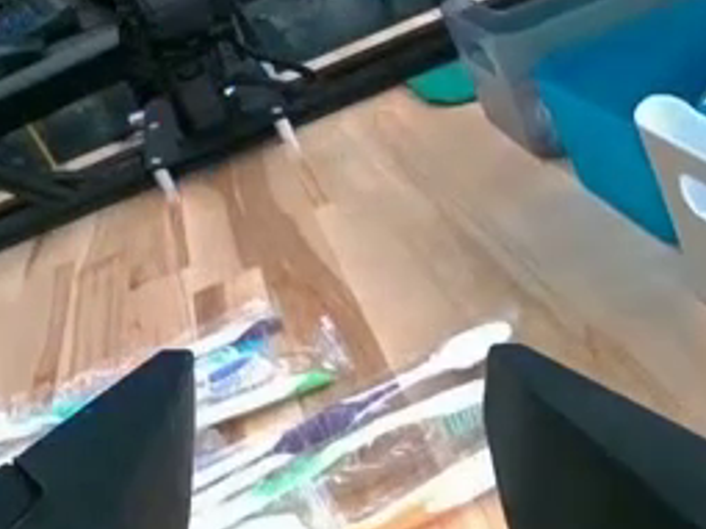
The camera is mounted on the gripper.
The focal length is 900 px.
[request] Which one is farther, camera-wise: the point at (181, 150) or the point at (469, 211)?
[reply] the point at (181, 150)
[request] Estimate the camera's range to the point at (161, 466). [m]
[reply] 0.08 metres
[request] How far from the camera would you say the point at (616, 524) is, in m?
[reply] 0.08 metres
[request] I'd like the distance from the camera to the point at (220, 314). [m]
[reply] 0.51 metres
